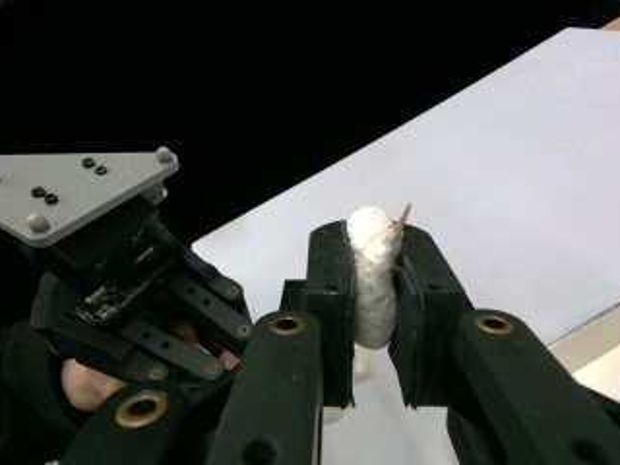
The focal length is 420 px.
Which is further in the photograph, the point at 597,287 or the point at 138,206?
the point at 597,287

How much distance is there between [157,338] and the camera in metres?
0.181

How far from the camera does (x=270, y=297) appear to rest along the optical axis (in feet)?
1.153

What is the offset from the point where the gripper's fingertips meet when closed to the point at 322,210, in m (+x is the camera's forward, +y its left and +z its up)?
(0.307, 0.001, 0.029)

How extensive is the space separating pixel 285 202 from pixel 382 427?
0.957ft

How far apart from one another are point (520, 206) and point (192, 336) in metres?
0.237

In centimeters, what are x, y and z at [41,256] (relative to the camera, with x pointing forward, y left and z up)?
(16.8, 10.4, -0.9)

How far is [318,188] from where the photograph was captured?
459 millimetres

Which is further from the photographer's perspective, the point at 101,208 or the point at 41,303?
the point at 41,303

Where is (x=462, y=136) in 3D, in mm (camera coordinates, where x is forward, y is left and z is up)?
(403, -148, 93)

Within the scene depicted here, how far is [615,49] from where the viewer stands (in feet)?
1.296

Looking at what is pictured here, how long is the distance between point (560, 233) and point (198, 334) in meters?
0.227

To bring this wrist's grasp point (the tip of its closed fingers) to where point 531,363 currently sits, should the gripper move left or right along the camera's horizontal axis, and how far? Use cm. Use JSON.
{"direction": "right", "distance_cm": 1.7}

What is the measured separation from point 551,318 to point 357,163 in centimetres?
28.1

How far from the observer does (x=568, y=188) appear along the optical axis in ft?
0.938

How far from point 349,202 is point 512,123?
6.63 inches

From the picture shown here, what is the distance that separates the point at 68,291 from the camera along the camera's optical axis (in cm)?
19.0

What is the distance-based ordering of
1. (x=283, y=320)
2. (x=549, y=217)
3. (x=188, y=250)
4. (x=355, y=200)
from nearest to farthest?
(x=283, y=320)
(x=188, y=250)
(x=549, y=217)
(x=355, y=200)

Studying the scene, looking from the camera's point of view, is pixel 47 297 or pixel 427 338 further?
pixel 47 297

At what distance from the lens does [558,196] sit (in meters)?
0.285

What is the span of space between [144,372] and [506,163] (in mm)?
306

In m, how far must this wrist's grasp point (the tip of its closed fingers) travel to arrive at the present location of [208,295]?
0.108

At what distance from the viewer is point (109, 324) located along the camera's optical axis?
0.183 metres

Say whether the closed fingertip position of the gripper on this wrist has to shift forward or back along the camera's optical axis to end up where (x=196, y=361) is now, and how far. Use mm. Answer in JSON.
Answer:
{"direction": "forward", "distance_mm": 64}

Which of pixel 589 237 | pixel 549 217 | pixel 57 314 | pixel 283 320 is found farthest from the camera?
pixel 549 217

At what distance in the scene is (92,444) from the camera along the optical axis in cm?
5.1

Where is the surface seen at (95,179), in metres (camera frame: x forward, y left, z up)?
(0.166, 0.082, 0.021)
